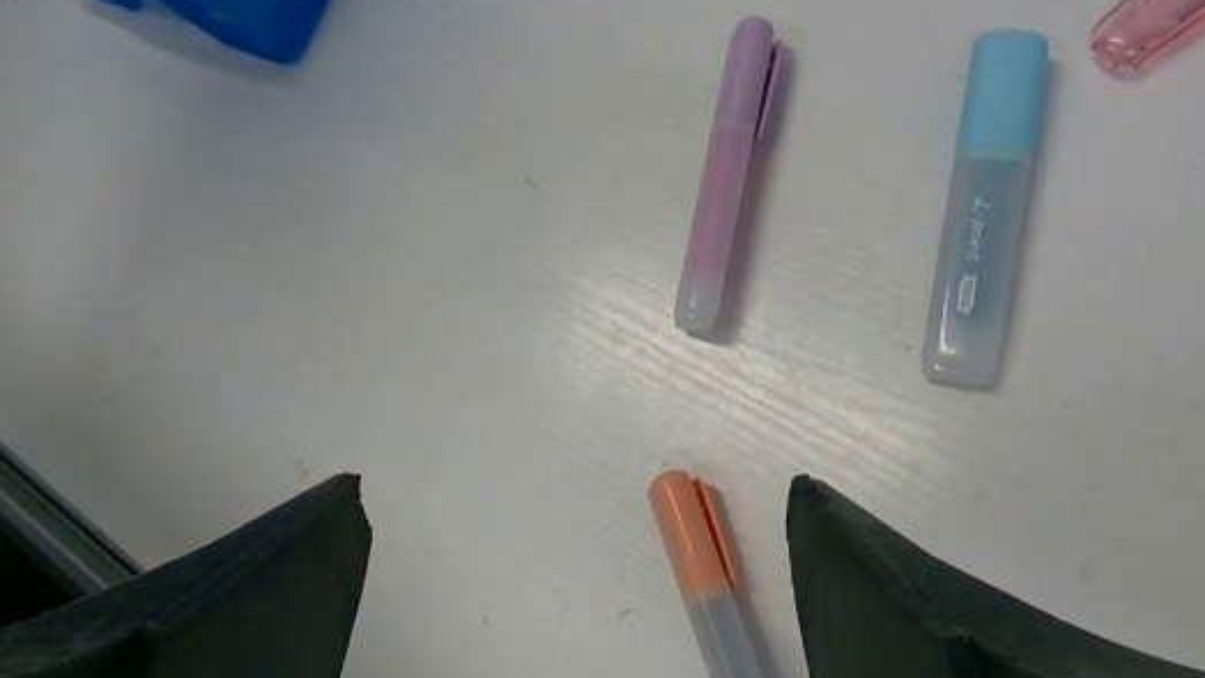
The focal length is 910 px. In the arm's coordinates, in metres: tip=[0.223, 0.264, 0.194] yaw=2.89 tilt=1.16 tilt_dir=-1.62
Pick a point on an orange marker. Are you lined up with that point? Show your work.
Orange marker: at (697, 545)
Going straight down, the gripper lands at: (811, 555)
Error right in the picture ≈ -0.034 m
Error up in the picture ≈ 0.004 m
Picture right, in the arm's axes = (cos(yaw), sin(yaw)) = (cos(2.89), sin(2.89)) = (-0.969, 0.249)
Picture up, in the arm's axes = (-sin(yaw), cos(yaw)) = (-0.249, -0.969)
Move = error right × picture right + error up × picture up = -0.034 × (-0.969, 0.249) + 0.004 × (-0.249, -0.969) = (0.032, -0.012) m
Target = tip + move = (0.223, 0.264) + (0.032, -0.012) = (0.255, 0.252) m
Length of the move = √(0.032² + (-0.012)²) = 0.034 m
Lined up (within 0.02 m)? 0.034 ≥ 0.02, so no
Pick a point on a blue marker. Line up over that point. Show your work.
Blue marker: at (999, 132)
Going straight down, the gripper lands at: (811, 555)
Error right in the picture ≈ 0.071 m
Error up in the picture ≈ 0.132 m
Picture right, in the arm's axes = (cos(yaw), sin(yaw)) = (cos(2.89), sin(2.89)) = (-0.969, 0.249)
Picture up, in the arm's axes = (-sin(yaw), cos(yaw)) = (-0.249, -0.969)
Move = error right × picture right + error up × picture up = 0.071 × (-0.969, 0.249) + 0.132 × (-0.249, -0.969) = (-0.102, -0.110) m
Target = tip + move = (0.223, 0.264) + (-0.102, -0.110) = (0.121, 0.154) m
Length of the move = √((-0.102)² + (-0.110)²) = 0.150 m
Already lined up (within 0.02 m)? 0.150 ≥ 0.02, so no
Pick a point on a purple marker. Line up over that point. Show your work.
Purple marker: at (755, 56)
Going straight down, the gripper lands at: (811, 555)
Error right in the picture ≈ -0.005 m
Error up in the picture ≈ 0.177 m
Picture right, in the arm's axes = (cos(yaw), sin(yaw)) = (cos(2.89), sin(2.89)) = (-0.969, 0.249)
Picture up, in the arm's axes = (-sin(yaw), cos(yaw)) = (-0.249, -0.969)
Move = error right × picture right + error up × picture up = -0.005 × (-0.969, 0.249) + 0.177 × (-0.249, -0.969) = (-0.039, -0.173) m
Target = tip + move = (0.223, 0.264) + (-0.039, -0.173) = (0.184, 0.091) m
Length of the move = √((-0.039)² + (-0.173)²) = 0.177 m
Already lined up (within 0.02 m)? 0.177 ≥ 0.02, so no
